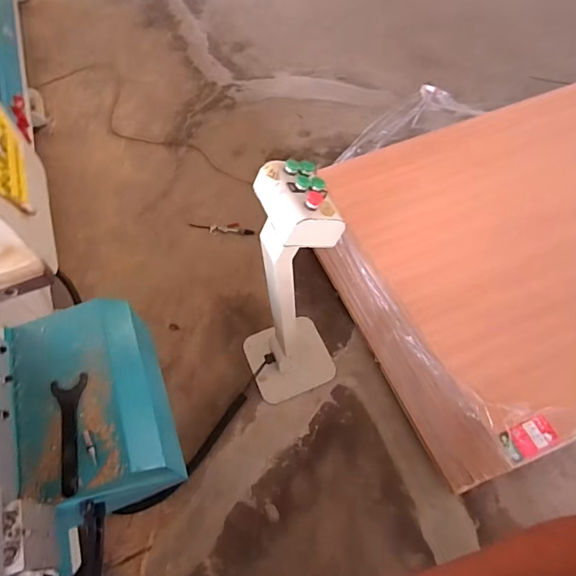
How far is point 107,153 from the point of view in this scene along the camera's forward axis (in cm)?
237.2

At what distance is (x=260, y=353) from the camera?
1719 millimetres

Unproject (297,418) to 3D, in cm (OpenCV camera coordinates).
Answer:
(3.5, 48.8, 160.1)

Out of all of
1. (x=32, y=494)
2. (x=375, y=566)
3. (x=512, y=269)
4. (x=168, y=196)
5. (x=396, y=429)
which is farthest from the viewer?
(x=168, y=196)

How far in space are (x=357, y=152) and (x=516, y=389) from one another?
1409mm

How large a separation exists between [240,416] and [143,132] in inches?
69.59

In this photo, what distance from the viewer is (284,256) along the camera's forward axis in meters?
1.064

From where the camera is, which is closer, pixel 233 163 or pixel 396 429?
pixel 396 429

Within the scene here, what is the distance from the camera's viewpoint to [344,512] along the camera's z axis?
1.437 metres

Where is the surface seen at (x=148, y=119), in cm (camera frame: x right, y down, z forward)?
(-83.0, -100.4, 255.8)

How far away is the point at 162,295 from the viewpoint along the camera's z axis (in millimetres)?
1931

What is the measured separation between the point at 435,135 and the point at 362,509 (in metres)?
1.667

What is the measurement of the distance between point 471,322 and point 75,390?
144.5 centimetres

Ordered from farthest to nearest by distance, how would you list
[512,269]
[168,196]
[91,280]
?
1. [168,196]
2. [91,280]
3. [512,269]

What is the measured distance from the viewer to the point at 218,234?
2062mm

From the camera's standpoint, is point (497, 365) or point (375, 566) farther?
point (497, 365)

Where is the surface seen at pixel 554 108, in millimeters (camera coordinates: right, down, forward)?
(1285, -862, 2068)

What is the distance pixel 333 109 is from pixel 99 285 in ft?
5.539

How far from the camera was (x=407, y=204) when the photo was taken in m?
1.918

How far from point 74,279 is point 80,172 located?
632 mm

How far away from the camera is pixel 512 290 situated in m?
1.738

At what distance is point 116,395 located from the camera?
2.857 ft

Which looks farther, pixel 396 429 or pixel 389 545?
pixel 396 429
